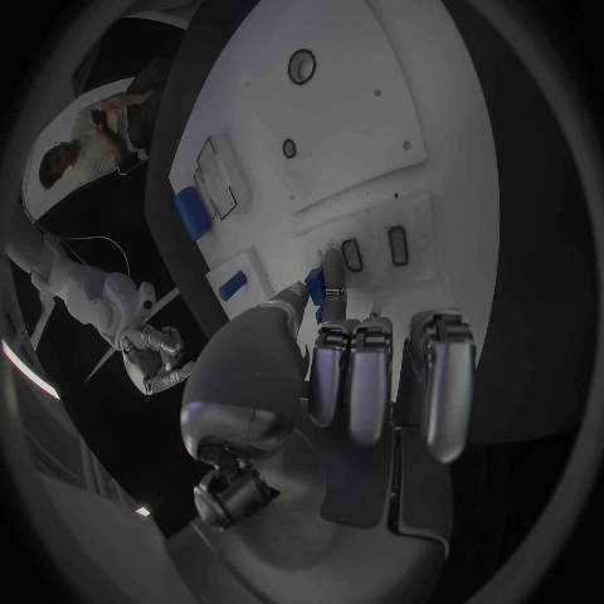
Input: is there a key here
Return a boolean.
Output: False
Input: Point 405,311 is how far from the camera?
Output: Approx. 13.7 cm
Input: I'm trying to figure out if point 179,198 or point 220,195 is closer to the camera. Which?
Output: Point 220,195
